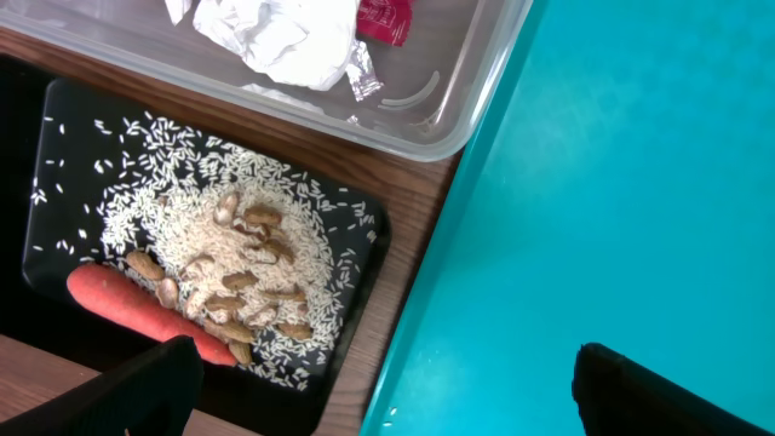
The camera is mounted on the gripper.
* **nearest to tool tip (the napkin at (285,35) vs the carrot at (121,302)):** The napkin
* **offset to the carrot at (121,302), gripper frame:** 19.2 cm left, 10.4 cm down, 15.4 cm forward
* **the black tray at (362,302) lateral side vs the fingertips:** Left
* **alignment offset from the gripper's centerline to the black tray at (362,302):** 1.9 cm left, 10.6 cm down
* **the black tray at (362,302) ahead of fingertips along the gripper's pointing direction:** 15.7 cm
